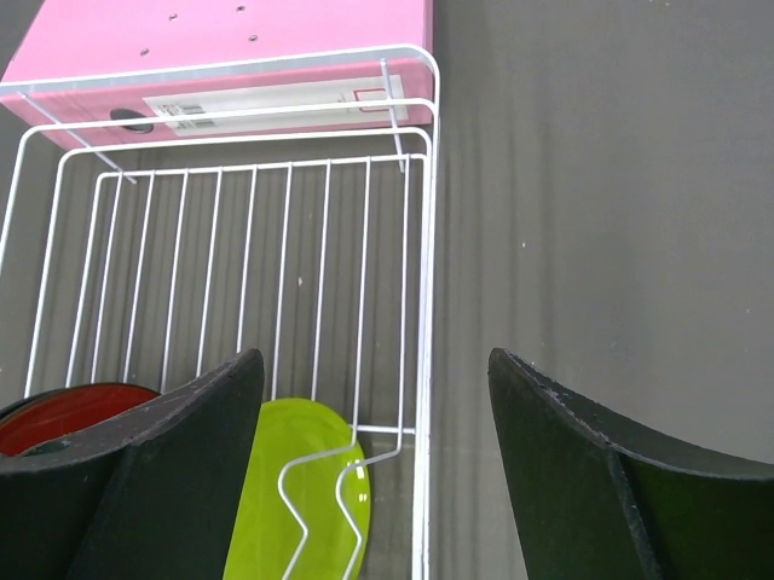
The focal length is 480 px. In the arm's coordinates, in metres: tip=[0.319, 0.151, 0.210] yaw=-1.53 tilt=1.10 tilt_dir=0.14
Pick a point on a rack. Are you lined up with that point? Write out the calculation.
Rack: at (286, 244)
Where the gripper would land if it went straight down: (430, 380)
Error right in the image ≈ -0.109 m
Error up in the image ≈ 0.104 m
Image right, in the arm's axes = (cos(yaw), sin(yaw)) = (cos(-1.53), sin(-1.53)) = (0.041, -0.999)
Image up, in the arm's axes = (-sin(yaw), cos(yaw)) = (0.999, 0.041)
Move = error right · image right + error up · image up = -0.109 · (0.041, -0.999) + 0.104 · (0.999, 0.041) = (0.099, 0.113) m
Target = tip + move = (0.319, 0.151) + (0.099, 0.113) = (0.418, 0.264) m
Length of the move = √(0.099² + 0.113²) = 0.150 m
Lined up (within 0.02 m)? 0.150 ≥ 0.02, so no
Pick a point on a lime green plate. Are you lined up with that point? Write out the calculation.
Lime green plate: at (296, 428)
Where the gripper would land if it went straight down: (430, 380)
Error right in the image ≈ -0.072 m
Error up in the image ≈ -0.030 m
Image right, in the arm's axes = (cos(yaw), sin(yaw)) = (cos(-1.53), sin(-1.53)) = (0.041, -0.999)
Image up, in the arm's axes = (-sin(yaw), cos(yaw)) = (0.999, 0.041)
Move = error right · image right + error up · image up = -0.072 · (0.041, -0.999) + (-0.030) · (0.999, 0.041) = (-0.033, 0.071) m
Target = tip + move = (0.319, 0.151) + (-0.033, 0.071) = (0.286, 0.222) m
Length of the move = √((-0.033)² + 0.071²) = 0.078 m
Lined up (within 0.02 m)? 0.078 ≥ 0.02, so no
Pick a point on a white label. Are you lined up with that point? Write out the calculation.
White label: at (347, 90)
Where the gripper would land if it went straight down: (430, 380)
Error right in the image ≈ -0.046 m
Error up in the image ≈ 0.192 m
Image right, in the arm's axes = (cos(yaw), sin(yaw)) = (cos(-1.53), sin(-1.53)) = (0.041, -0.999)
Image up, in the arm's axes = (-sin(yaw), cos(yaw)) = (0.999, 0.041)
Move = error right · image right + error up · image up = -0.046 · (0.041, -0.999) + 0.192 · (0.999, 0.041) = (0.190, 0.054) m
Target = tip + move = (0.319, 0.151) + (0.190, 0.054) = (0.509, 0.205) m
Length of the move = √(0.190² + 0.054²) = 0.198 m
Lined up (within 0.02 m)? 0.198 ≥ 0.02, so no
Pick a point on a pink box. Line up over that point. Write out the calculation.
Pink box: at (79, 41)
Where the gripper would land if it went straight down: (430, 380)
Error right in the image ≈ -0.251 m
Error up in the image ≈ 0.248 m
Image right, in the arm's axes = (cos(yaw), sin(yaw)) = (cos(-1.53), sin(-1.53)) = (0.041, -0.999)
Image up, in the arm's axes = (-sin(yaw), cos(yaw)) = (0.999, 0.041)
Move = error right · image right + error up · image up = -0.251 · (0.041, -0.999) + 0.248 · (0.999, 0.041) = (0.237, 0.261) m
Target = tip + move = (0.319, 0.151) + (0.237, 0.261) = (0.556, 0.412) m
Length of the move = √(0.237² + 0.261²) = 0.353 m
Lined up before moving (within 0.02 m)? 0.353 ≥ 0.02, so no
